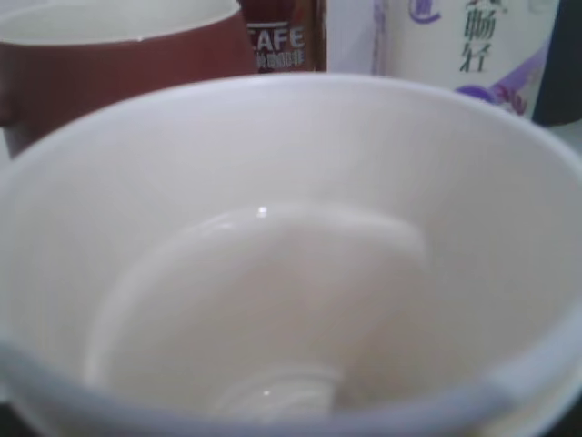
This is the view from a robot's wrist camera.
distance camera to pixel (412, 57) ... 15.0 cm
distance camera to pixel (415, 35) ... 14.7 cm
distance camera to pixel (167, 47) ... 11.7 cm
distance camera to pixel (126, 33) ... 17.5 cm
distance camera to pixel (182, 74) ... 12.1 cm
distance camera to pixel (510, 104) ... 15.6 cm
